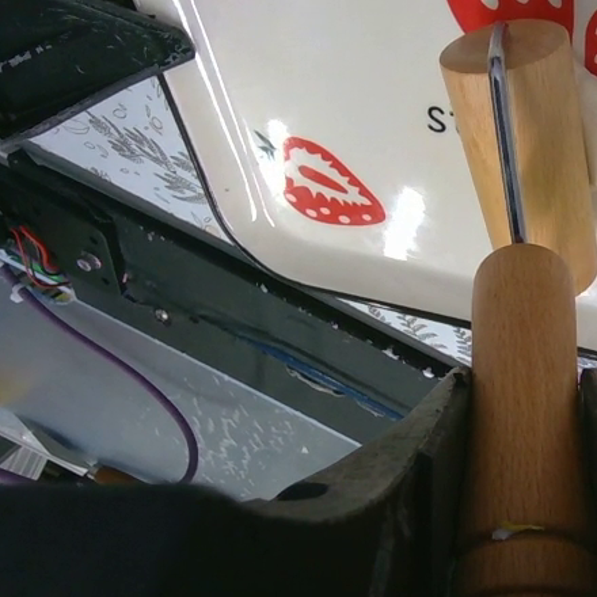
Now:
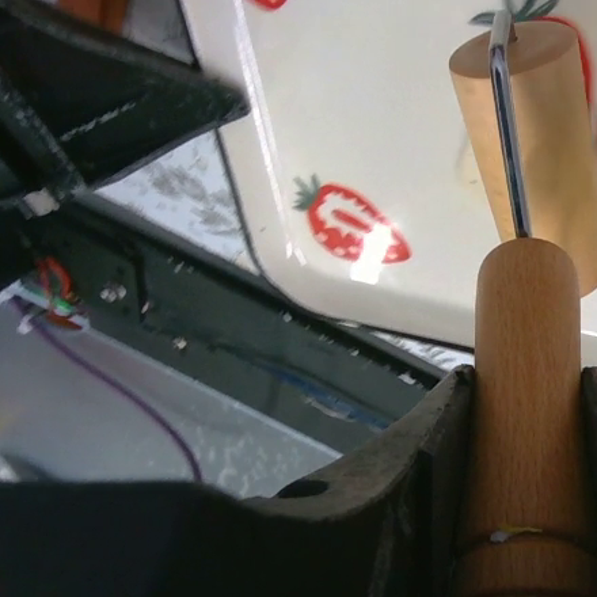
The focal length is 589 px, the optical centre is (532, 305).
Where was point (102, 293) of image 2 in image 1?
[79, 263]
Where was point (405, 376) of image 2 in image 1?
[388, 351]
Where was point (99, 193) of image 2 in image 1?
[59, 156]
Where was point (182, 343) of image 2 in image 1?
[165, 314]
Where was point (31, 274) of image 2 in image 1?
[9, 243]
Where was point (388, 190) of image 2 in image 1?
[359, 146]
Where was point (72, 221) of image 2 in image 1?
[42, 188]
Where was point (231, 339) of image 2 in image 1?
[213, 309]
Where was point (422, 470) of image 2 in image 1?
on the gripper
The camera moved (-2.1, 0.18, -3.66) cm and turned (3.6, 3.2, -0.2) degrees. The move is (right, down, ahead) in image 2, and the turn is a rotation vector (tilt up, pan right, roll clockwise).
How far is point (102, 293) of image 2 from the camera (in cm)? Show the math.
In image 1: (79, 263)
Lens distortion: too large to triangulate
Estimated depth: about 41.0 cm
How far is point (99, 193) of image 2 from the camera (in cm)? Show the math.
In image 1: (59, 156)
Lens distortion: too large to triangulate
Estimated depth: about 36.1 cm
